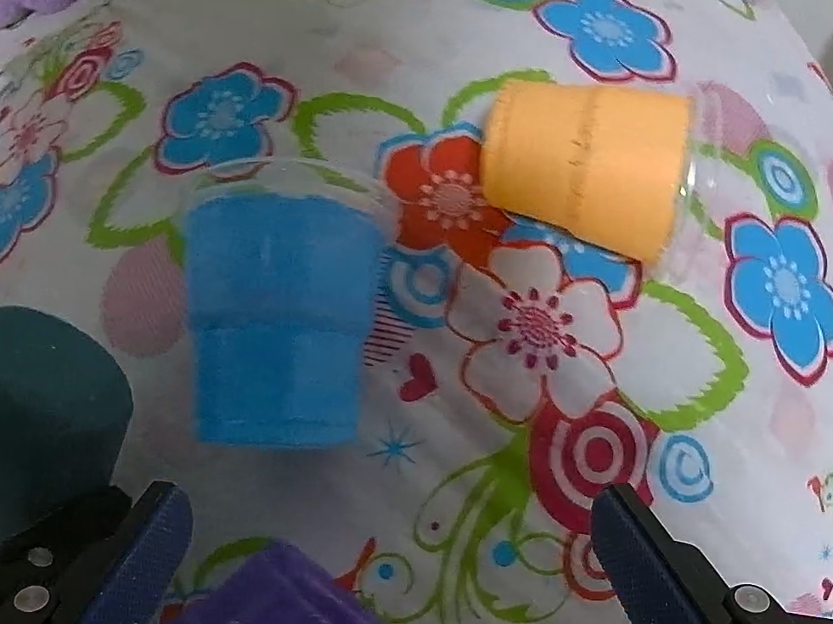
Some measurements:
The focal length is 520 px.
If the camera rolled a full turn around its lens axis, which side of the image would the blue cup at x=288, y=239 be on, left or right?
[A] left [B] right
A

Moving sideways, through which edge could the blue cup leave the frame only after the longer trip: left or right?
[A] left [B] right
B

